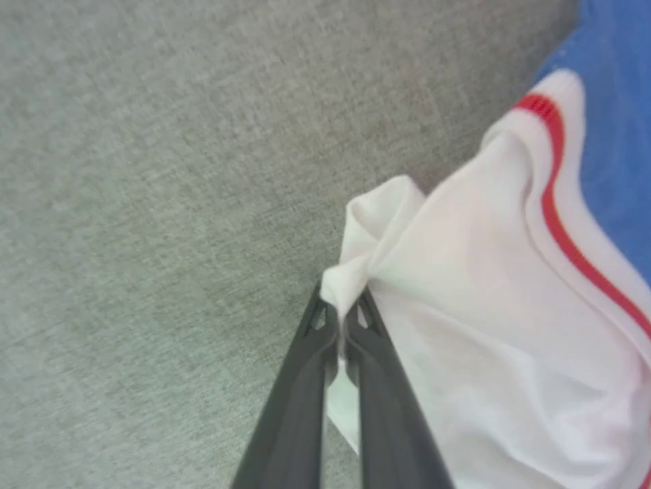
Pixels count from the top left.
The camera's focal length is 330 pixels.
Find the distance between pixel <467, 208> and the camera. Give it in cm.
About 8.1 centimetres.
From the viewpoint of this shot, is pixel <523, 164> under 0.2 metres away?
Yes.
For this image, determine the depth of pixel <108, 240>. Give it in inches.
Somewhere near 3.4 inches.
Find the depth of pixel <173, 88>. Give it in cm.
Roughly 7.8 centimetres.
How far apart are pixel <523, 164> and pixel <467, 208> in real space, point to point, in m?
Close to 0.017 metres.
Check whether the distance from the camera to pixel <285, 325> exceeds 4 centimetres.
Yes.
